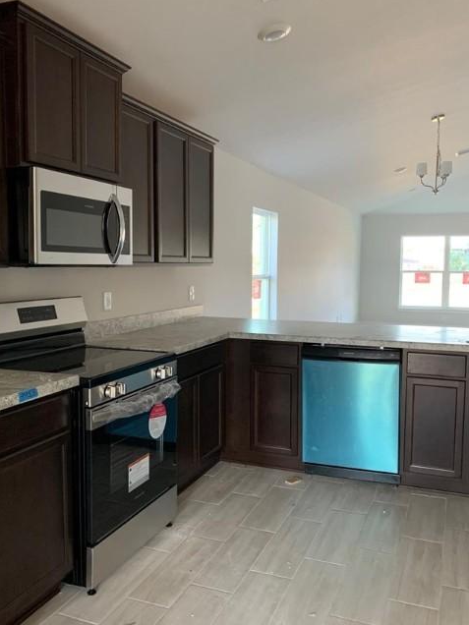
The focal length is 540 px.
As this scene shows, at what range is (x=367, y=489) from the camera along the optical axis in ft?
10.8

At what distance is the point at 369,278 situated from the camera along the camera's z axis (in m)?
11.8

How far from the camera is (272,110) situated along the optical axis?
408cm

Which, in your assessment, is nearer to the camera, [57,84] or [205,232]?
[57,84]

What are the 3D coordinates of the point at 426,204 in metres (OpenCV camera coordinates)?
(3.87, -2.18, 10.93)

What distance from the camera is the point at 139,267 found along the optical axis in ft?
12.0

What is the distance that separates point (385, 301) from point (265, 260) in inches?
244

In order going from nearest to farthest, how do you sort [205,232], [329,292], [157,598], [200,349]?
[157,598]
[200,349]
[205,232]
[329,292]

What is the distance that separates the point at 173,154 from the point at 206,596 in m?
2.50

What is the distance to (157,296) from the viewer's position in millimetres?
3909

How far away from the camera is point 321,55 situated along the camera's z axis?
130 inches

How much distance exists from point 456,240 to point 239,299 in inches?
294

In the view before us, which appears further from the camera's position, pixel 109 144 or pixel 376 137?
pixel 376 137

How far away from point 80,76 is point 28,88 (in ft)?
1.14

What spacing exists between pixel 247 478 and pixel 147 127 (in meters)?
2.23

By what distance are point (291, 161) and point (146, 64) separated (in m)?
2.95

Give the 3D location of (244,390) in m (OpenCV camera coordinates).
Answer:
(0.07, 0.52, 3.61)

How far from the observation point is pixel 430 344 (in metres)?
3.14

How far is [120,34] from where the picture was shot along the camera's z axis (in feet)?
8.57

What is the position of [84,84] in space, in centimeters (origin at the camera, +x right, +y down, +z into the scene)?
(-68, -103, 244)

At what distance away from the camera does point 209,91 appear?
350 cm

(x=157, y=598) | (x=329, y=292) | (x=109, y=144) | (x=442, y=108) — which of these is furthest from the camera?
(x=329, y=292)

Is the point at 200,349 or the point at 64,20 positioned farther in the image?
the point at 200,349
